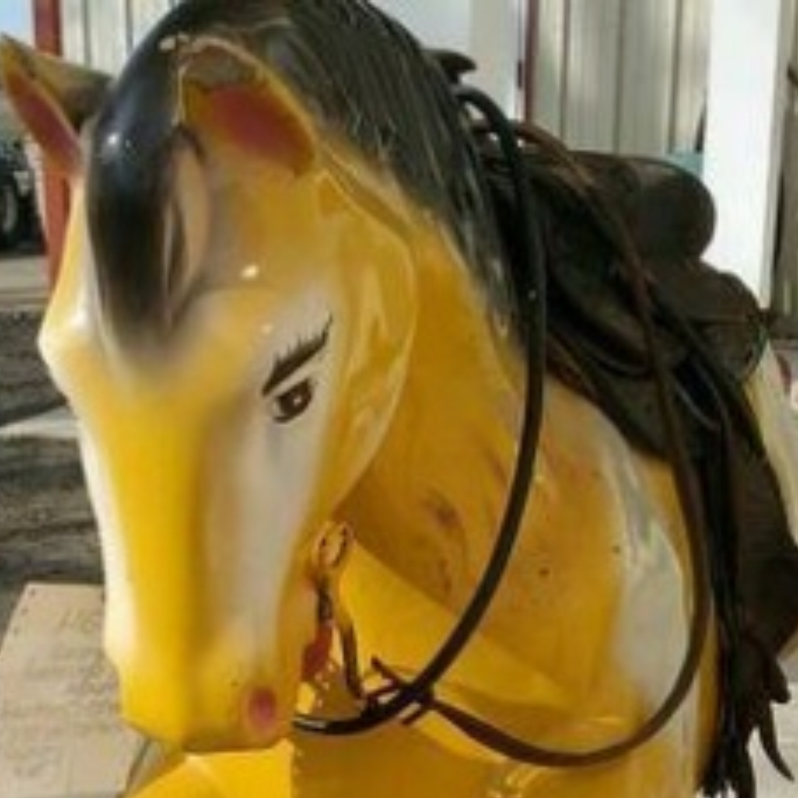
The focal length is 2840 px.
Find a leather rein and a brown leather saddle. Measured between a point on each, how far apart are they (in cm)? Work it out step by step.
Leather rein: pixel (519, 488), depth ≈ 183.0 cm
Brown leather saddle: pixel (757, 565), depth ≈ 219.2 cm
Gap in the image plane ≈ 23.0 cm
Depth gap = 219.2 − 183.0 = 36.2 cm
Straight-line distance = √(gap in the image plane² + depth gap²) = √(23.0² + 36.2²) = 42.9 cm
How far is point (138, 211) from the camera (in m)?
1.578
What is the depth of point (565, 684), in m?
1.928
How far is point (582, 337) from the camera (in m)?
2.002
